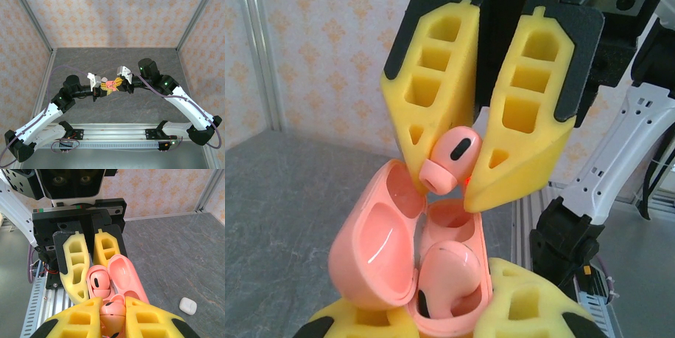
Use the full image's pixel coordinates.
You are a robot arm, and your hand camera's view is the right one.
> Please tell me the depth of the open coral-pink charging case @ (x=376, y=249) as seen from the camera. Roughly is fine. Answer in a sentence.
The z-distance from the camera to the open coral-pink charging case @ (x=376, y=249) is 3 in.
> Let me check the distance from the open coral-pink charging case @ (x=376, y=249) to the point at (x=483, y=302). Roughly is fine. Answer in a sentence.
The 3D distance between the open coral-pink charging case @ (x=376, y=249) and the point at (x=483, y=302) comes to 1 in.
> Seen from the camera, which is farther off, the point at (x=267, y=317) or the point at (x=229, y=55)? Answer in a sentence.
Measured from the camera, the farther of the point at (x=267, y=317) and the point at (x=229, y=55) is the point at (x=229, y=55).
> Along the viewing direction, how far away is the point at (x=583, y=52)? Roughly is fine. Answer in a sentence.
The z-distance from the camera to the point at (x=583, y=52) is 3 in.
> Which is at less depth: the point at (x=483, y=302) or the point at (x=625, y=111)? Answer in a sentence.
Looking at the point at (x=483, y=302) and the point at (x=625, y=111), what sits nearer the lens is the point at (x=483, y=302).
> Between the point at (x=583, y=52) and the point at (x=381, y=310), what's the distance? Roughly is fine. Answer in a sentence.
The point at (x=381, y=310) lies at a distance from the point at (x=583, y=52) of about 4 in.
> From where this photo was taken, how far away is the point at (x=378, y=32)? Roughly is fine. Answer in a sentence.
In this image, the depth of the point at (x=378, y=32) is roughly 27 in.
